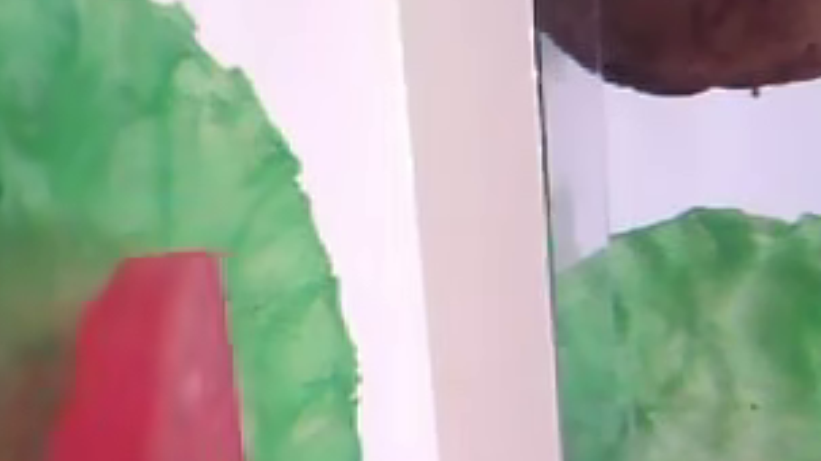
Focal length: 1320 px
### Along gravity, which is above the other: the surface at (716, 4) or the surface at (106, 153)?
surface at (716, 4)

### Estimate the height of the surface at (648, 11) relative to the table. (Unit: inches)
1.4

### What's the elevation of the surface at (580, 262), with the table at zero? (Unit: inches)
0.9

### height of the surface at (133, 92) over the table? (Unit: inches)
0.8

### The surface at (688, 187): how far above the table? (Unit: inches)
0.0

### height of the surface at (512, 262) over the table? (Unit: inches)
0.7

